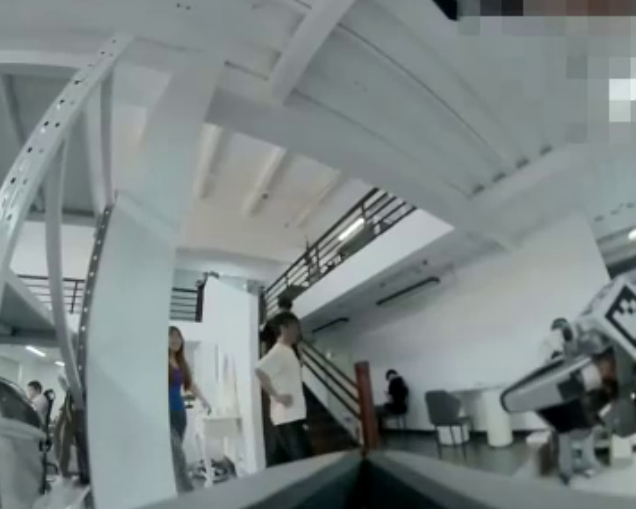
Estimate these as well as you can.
What's farther from the viewpoint: the surface at column 357, row 413 or the surface at column 221, row 226?
a. the surface at column 357, row 413 b. the surface at column 221, row 226
Answer:
b. the surface at column 221, row 226
Okay, the surface at column 506, row 171 versus the surface at column 352, row 258: which one's closer to the camera?
a. the surface at column 506, row 171 b. the surface at column 352, row 258
Answer:
a. the surface at column 506, row 171
So how far away from us is the surface at column 366, row 438 in this picture?
a. 15.3 ft b. 25.1 ft c. 9.4 ft d. 5.7 ft
Answer:
c. 9.4 ft
What is the distance between the camera and the surface at column 407, row 343?
a. 8.4 ft b. 13.6 ft
Answer:
b. 13.6 ft
